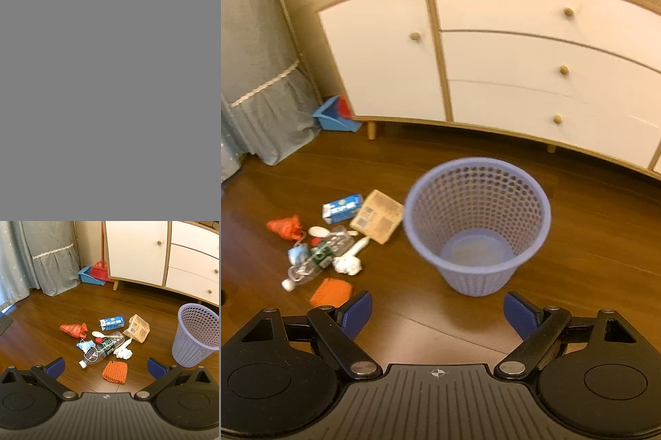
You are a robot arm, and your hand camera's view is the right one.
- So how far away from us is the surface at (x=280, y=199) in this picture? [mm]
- That's 820 millimeters.
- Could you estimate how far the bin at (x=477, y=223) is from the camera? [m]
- About 0.566 meters from the camera.
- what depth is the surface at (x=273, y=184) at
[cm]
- Estimated at 89.2 centimeters.
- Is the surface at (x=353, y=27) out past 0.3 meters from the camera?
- yes
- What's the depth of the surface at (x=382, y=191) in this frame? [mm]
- About 757 millimeters from the camera.
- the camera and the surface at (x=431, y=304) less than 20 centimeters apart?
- no
